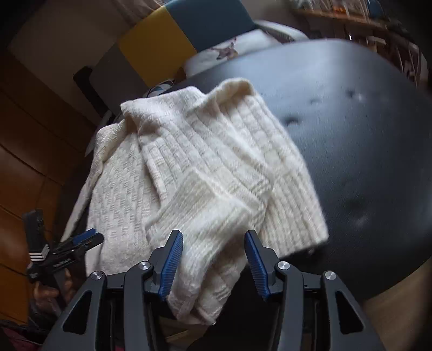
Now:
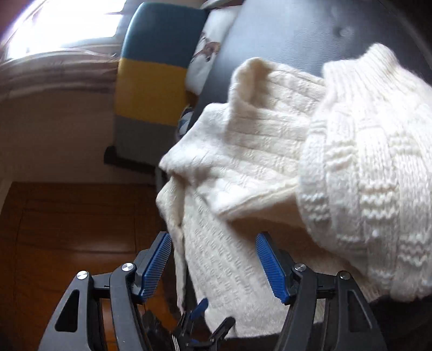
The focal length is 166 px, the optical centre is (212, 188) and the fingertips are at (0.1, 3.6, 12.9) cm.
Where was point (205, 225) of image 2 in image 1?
[128, 167]
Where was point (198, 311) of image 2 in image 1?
[82, 238]
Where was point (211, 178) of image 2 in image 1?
[155, 135]
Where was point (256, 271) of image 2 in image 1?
[151, 214]
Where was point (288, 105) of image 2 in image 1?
[241, 119]
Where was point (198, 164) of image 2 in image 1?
[153, 119]
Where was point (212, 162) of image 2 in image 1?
[164, 123]
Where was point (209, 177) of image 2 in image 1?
[154, 133]
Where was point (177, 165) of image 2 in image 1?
[136, 111]
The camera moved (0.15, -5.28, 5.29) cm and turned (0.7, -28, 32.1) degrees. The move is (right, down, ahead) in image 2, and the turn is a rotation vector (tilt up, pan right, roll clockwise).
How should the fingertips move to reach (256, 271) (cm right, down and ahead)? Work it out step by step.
Match in image 1: (151, 214)
Lens distortion: too large to triangulate
Depth ~ 16.7 cm
Right of the camera ~ 5.1 cm
Down from the camera ~ 9.5 cm
Offset = (right, down, depth) - fingertips = (5.1, 9.5, 16.7) - (0.1, 3.6, 12.9) = (5.0, 5.9, 3.8) cm
Is that point where the fingertips would close? no
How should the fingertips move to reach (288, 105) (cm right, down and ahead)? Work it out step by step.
Match in image 1: (241, 119)
Lens distortion: too large to triangulate
Depth ~ 13.6 cm
Right of the camera ~ 7.5 cm
Down from the camera ~ -8.1 cm
Offset = (right, down, depth) - fingertips = (7.5, -8.1, 13.6) - (0.1, 3.6, 12.9) = (7.4, -11.7, 0.7) cm
Is that point where the fingertips would close? no
